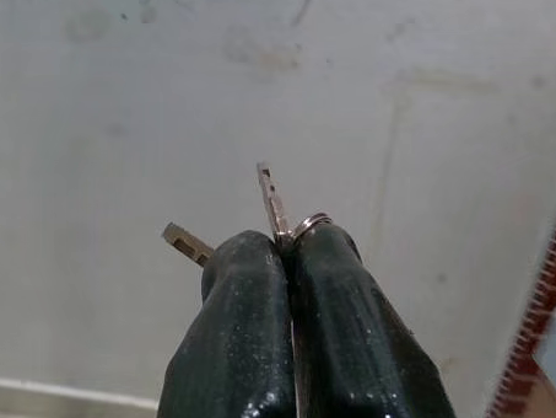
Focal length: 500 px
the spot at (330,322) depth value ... 0.07m
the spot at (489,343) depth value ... 0.98m
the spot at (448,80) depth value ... 0.84m
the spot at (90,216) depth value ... 0.94m
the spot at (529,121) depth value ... 0.85m
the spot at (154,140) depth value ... 0.88m
